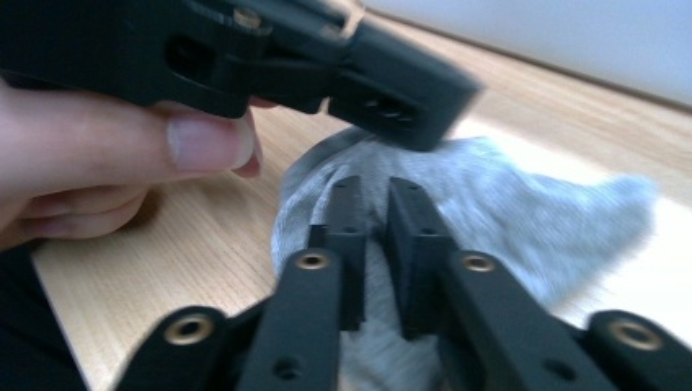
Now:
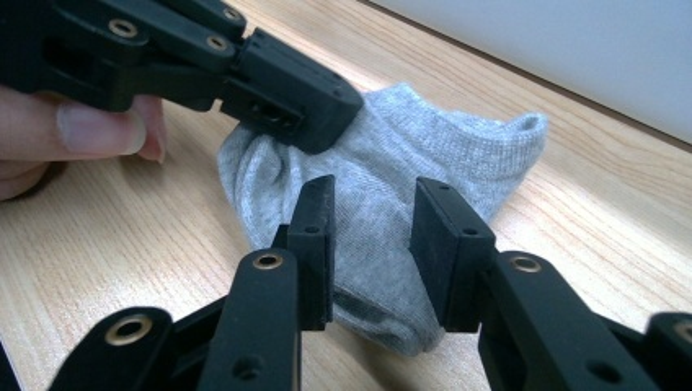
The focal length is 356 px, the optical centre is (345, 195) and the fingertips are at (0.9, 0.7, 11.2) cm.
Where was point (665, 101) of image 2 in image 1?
out of view
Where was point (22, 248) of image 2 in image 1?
[93, 282]
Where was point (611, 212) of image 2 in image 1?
[679, 209]
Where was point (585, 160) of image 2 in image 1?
[640, 155]
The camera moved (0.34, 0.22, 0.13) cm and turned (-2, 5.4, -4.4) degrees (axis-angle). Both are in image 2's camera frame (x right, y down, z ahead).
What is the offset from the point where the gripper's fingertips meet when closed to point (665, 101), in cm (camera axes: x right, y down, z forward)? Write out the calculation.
Same point in image 1: out of view, so can't triangulate
Depth ≈ 12.7 cm
Right of the camera = (x − centre x) × depth / focal length = (665 − 345) × 12.7 / 356 = 11.4 cm
Down from the camera = (y − centre y) × depth / focal length = (101 − 195) × 12.7 / 356 = -3.4 cm
Offset = (right, down, depth) − fingertips = (11.4, -3.4, 12.7) − (0.9, 0.7, 11.2) = (10.5, -4.1, 1.5) cm
If I closed now, would that point be between the fingertips? no
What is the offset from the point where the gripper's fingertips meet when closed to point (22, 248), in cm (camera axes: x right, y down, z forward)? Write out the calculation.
Same point in image 1: (93, 282)
Lens distortion: small
Corrected for the turn = (93, 282) rotated by (2, -5.4, 4.4) degrees = (35, 253)
Shift in x = 35 − 22 = 13 px
Pixels from centre = 35 − 345 = -310 px
Depth = (focal length × move right − pixels from centre × move ahead) / shift = (356 × 0.34 − (-310) × 0.13) / 13 = (121.04 − (-40.3)) / 13 = 161.34 / 13 = 12.4 cm
Right of the camera ≈ -11.4 cm
Down from the camera ≈ 1.9 cm
Offset = (right, down, depth) − fingertips = (-11.4, 1.9, 12.4) − (0.9, 0.7, 11.2) = (-12.3, 1.2, 1.2) cm
If I closed now, would that point be between the fingertips? no
